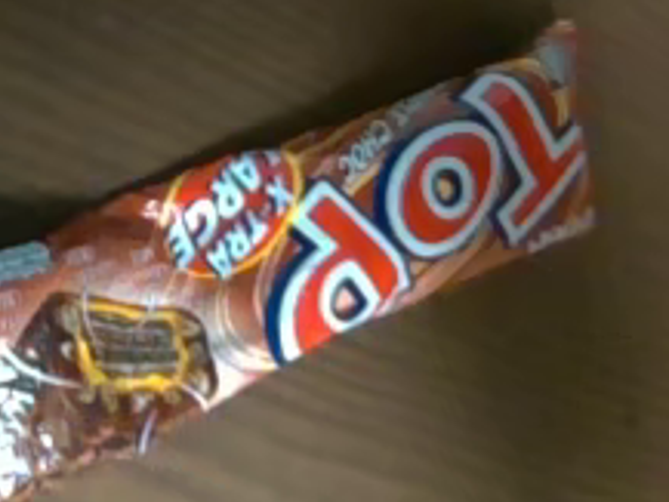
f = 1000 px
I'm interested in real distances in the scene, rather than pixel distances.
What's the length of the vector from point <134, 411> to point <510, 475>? 5.0 in.
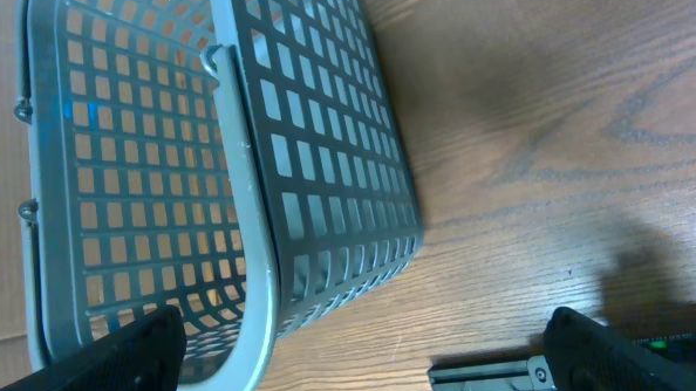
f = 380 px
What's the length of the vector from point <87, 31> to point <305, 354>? 16.8 in.
